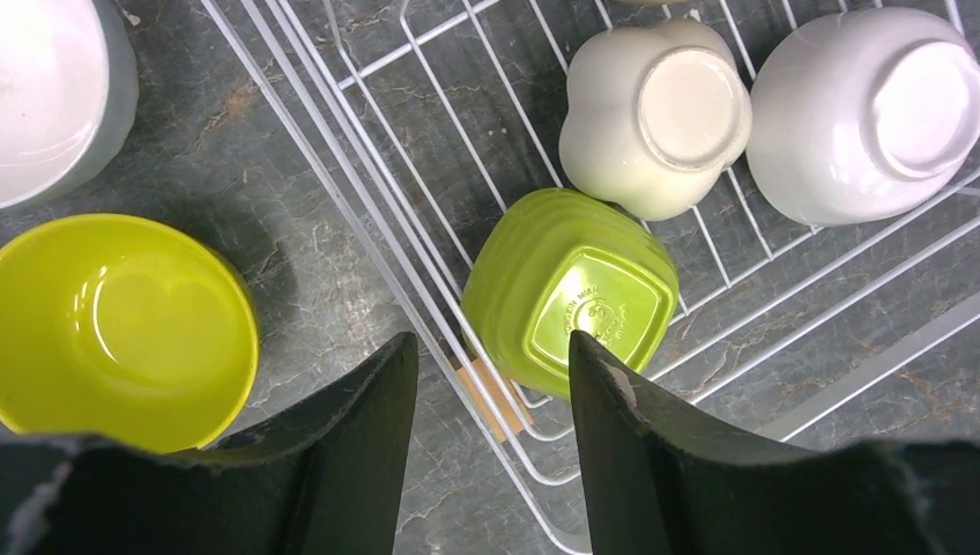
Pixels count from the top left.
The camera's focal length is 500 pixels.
Would the test x < width / 2 evaluate to true for the dish rack at (328, 58)? -> yes
Cutting the print down the middle and keeping only the right piece, would you still have most of the dish rack at (328, 58)? -> no
For someone facing the lens head-on, which arm, right or left, could reach the white bowl at (69, 87) without crossing their body? -> right
